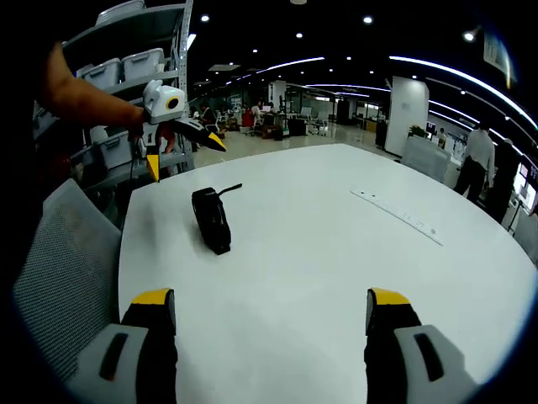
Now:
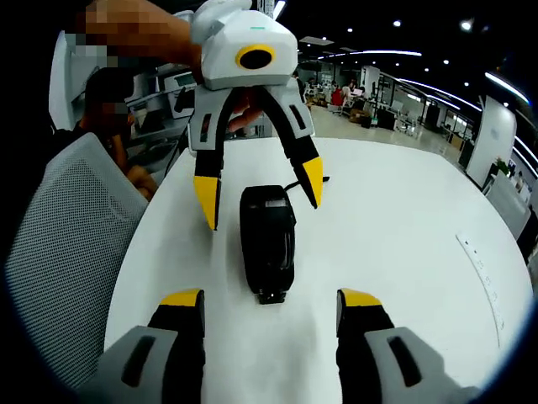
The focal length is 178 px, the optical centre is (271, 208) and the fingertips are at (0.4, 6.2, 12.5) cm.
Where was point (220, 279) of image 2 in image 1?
[188, 253]
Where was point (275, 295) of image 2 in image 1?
[224, 244]
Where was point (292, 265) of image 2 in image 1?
[227, 226]
